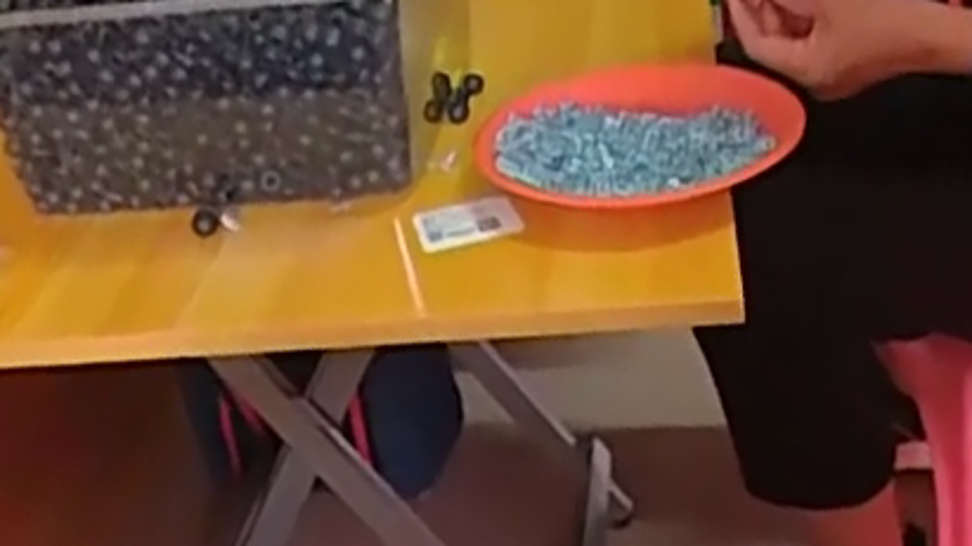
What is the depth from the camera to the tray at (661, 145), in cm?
85.2
